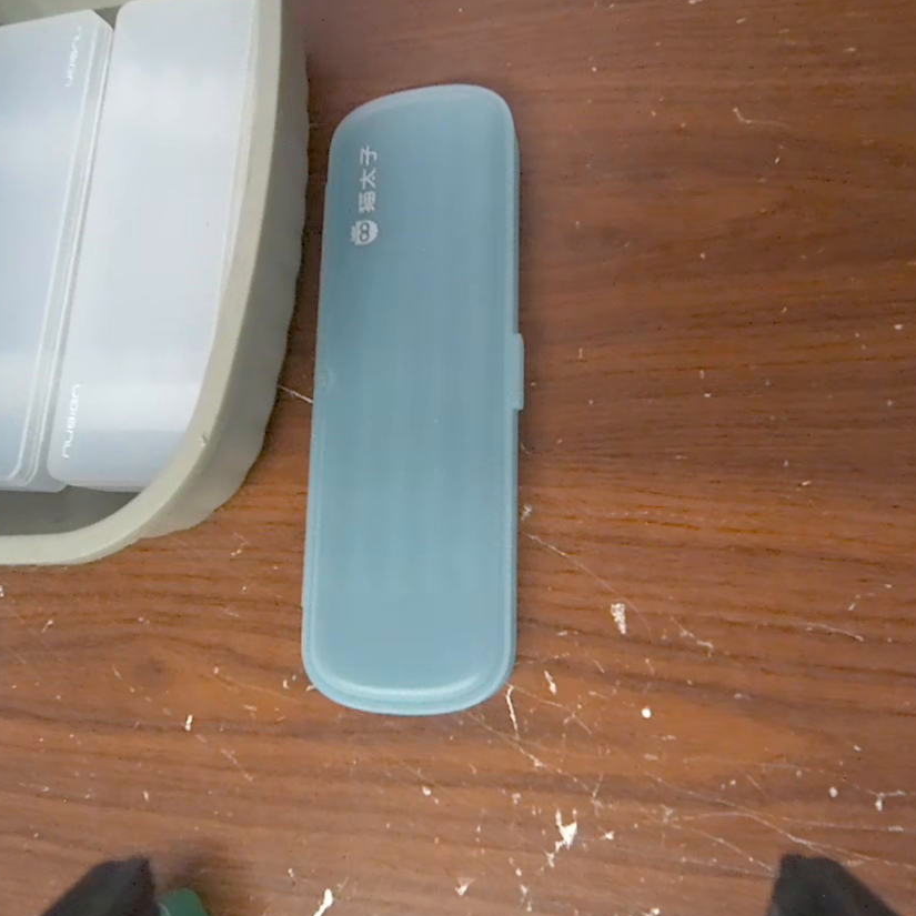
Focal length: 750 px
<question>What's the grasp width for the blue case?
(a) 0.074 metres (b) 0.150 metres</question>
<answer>a</answer>
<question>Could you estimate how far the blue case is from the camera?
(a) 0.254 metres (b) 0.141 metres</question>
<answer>a</answer>
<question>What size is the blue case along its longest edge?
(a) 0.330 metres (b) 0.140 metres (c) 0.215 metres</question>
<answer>c</answer>
